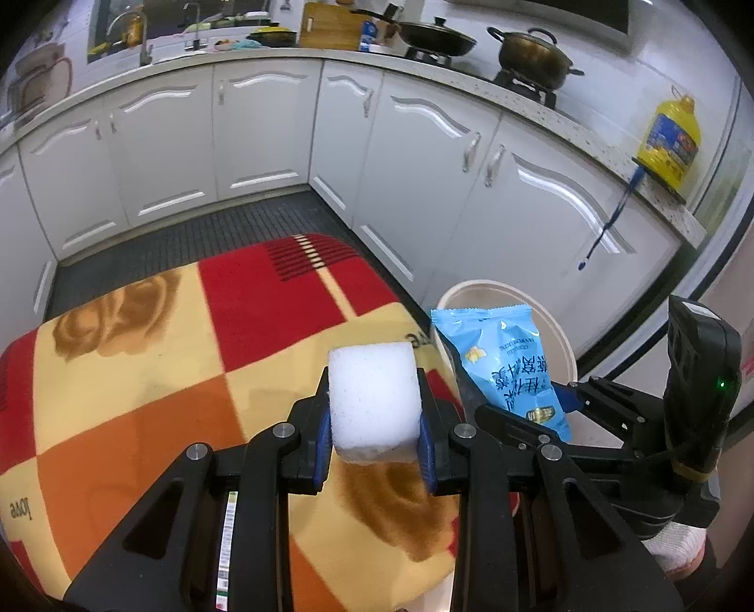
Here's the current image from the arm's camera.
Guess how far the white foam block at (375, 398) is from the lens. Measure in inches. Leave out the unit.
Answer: 3.6
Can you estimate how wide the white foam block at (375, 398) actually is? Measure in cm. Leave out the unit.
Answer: 3.0
